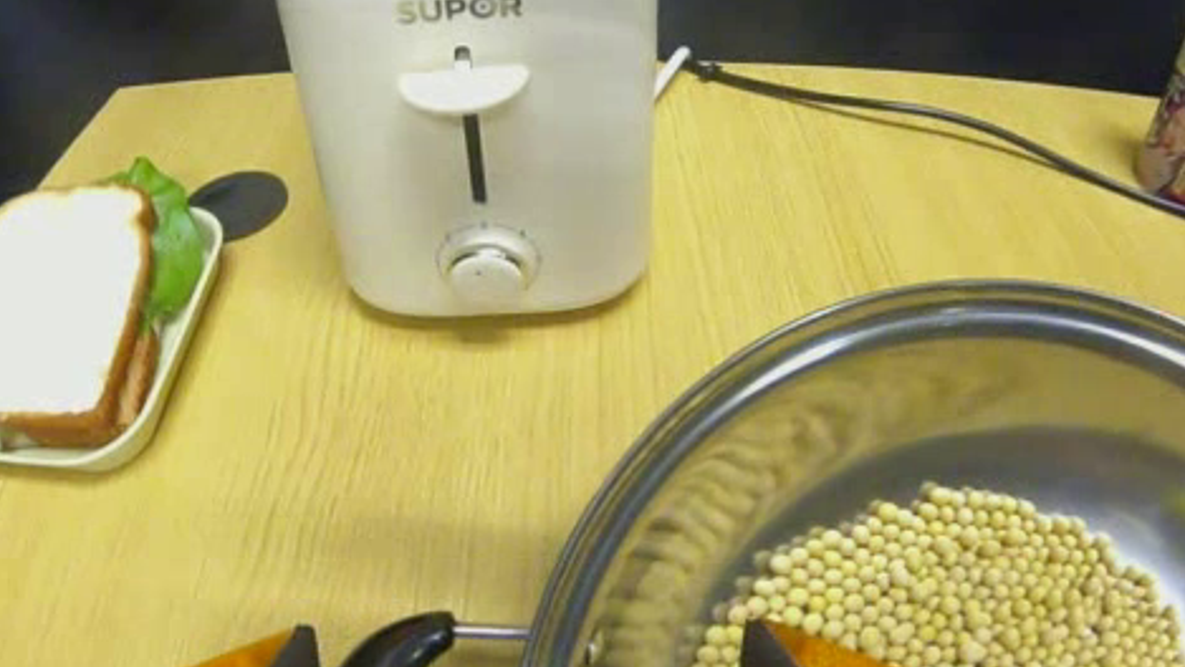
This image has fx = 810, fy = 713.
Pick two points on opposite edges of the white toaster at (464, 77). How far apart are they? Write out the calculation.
Real span ≈ 11.0 cm
Opposite edges: (299, 85), (652, 69)
Span in pixels = √((652 - 299)² + (85 - 69)²) = 353 px
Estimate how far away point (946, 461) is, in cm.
23.4
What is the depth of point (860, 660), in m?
0.122
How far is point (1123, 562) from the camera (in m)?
0.211
